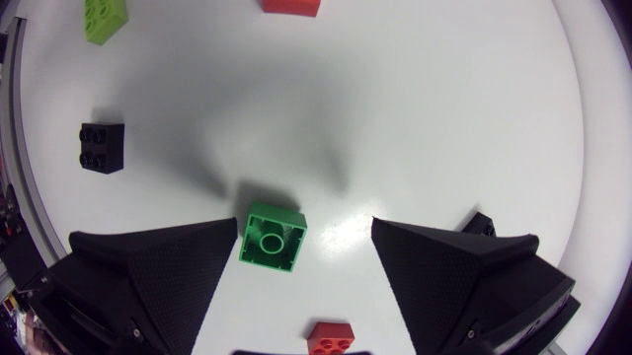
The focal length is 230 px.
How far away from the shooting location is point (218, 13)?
4.20 inches

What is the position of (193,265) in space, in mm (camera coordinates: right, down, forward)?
(-42, 36, 68)

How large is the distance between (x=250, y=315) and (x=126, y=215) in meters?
0.125

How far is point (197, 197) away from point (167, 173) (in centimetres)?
2.6

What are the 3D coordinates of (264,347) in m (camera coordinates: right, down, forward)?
(-0.042, 0.175, 0.162)

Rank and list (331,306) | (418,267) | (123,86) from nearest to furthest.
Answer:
1. (418,267)
2. (123,86)
3. (331,306)

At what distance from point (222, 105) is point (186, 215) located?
75 mm

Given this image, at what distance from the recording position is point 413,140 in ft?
0.445

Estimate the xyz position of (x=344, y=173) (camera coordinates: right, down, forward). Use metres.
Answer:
(0.022, 0.004, 0.135)

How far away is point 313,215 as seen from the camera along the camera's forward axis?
0.138m

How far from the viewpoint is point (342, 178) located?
13.5 centimetres

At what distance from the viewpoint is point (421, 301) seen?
0.206 ft

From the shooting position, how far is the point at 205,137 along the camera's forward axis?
0.400 ft

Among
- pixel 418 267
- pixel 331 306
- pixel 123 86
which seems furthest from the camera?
pixel 331 306

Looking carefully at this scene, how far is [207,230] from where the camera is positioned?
0.080 metres

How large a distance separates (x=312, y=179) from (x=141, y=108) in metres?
0.121

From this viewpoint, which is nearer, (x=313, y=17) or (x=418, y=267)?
(x=418, y=267)

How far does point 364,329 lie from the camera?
169mm

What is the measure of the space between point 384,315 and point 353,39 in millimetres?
225

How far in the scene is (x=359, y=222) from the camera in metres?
0.143

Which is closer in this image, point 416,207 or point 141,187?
point 141,187

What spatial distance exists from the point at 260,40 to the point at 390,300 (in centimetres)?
22.1
